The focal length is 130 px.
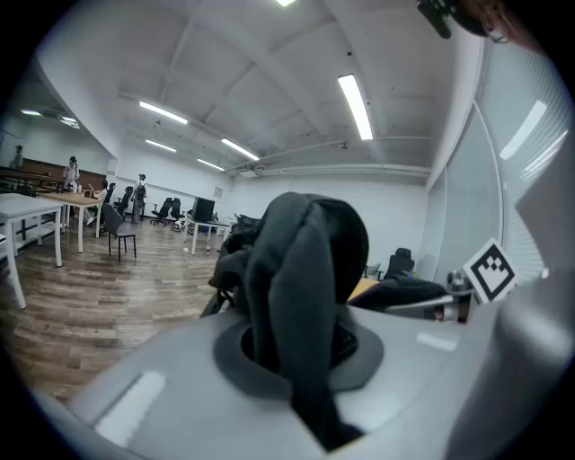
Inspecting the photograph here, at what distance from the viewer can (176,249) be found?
8.261ft

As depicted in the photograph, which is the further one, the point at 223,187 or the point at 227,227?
the point at 223,187

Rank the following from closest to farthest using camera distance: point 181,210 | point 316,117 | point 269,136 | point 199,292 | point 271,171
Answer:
point 199,292 → point 316,117 → point 269,136 → point 271,171 → point 181,210

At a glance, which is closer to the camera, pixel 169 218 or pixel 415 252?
pixel 415 252

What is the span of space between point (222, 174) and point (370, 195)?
627.6 cm

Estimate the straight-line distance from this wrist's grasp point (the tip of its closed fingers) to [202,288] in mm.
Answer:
2008

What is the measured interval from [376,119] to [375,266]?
3.070m

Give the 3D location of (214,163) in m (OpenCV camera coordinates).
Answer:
(-3.374, -2.937, 5.208)

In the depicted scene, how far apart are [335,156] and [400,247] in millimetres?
2830

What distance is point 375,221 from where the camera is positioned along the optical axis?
2.822 m

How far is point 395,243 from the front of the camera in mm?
2506

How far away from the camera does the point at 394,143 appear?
2.273m

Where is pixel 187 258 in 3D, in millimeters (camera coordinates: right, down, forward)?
(-2054, 585, 2293)

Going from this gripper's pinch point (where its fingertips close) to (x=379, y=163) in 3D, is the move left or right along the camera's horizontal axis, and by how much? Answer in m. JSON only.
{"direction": "right", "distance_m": 2.113}

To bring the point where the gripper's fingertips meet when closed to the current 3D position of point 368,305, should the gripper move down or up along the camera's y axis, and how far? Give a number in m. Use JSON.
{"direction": "down", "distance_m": 0.076}

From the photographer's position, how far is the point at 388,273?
2.325 meters

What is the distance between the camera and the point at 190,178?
16.430 ft

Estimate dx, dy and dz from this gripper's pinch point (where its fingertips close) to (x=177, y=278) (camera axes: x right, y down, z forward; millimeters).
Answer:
(-1612, 658, 1423)

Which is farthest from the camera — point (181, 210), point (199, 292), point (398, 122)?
point (181, 210)

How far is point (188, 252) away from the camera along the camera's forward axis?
2.553 metres

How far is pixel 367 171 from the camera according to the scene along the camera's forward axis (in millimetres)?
2662

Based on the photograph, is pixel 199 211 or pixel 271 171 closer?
pixel 199 211

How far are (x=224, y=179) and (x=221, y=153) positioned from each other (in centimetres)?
138.7

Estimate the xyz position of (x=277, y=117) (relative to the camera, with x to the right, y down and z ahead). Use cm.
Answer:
(-33.9, -288.5, 289.6)

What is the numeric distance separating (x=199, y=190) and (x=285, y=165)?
408.0 centimetres

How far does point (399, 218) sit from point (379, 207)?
1.714ft

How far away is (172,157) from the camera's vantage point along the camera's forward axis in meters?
4.213
